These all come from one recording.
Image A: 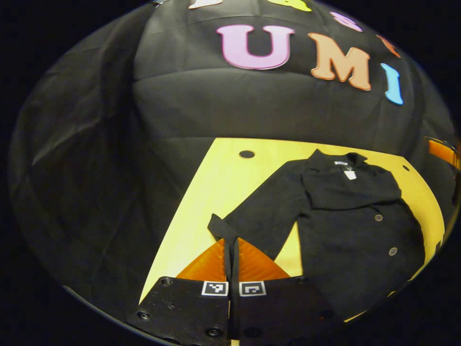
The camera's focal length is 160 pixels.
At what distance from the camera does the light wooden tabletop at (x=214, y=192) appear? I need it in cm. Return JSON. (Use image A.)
{"answer_cm": 34.7}

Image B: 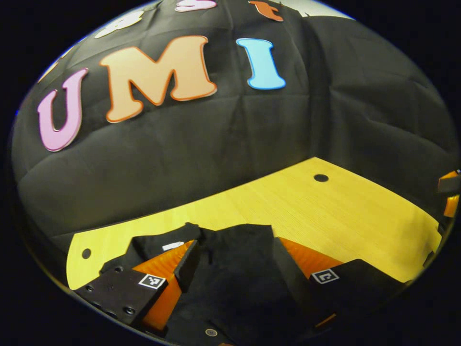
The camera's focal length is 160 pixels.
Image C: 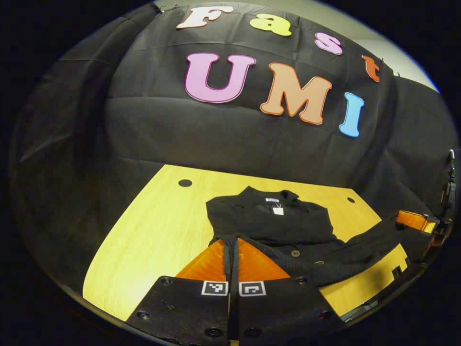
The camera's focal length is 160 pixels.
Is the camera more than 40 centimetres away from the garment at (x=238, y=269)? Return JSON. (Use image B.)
{"answer": false}

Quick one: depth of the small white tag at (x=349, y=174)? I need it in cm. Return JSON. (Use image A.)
{"answer_cm": 33.9}

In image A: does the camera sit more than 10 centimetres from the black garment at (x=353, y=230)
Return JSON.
{"answer": true}

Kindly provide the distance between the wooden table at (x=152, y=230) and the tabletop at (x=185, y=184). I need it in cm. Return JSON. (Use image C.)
{"answer_cm": 25.0}

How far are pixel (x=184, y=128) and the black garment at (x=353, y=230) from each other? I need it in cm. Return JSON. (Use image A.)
{"answer_cm": 73.5}

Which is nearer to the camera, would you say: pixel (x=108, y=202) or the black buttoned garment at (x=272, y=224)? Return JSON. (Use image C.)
{"answer": "black buttoned garment at (x=272, y=224)"}

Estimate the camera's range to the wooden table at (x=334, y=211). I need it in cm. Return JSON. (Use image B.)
{"answer_cm": 29.8}

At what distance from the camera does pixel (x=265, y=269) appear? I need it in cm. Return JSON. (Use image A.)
{"answer_cm": 8.5}

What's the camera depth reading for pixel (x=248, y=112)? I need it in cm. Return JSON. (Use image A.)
{"answer_cm": 57.1}

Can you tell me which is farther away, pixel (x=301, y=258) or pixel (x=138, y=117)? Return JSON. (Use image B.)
{"answer": "pixel (x=138, y=117)"}

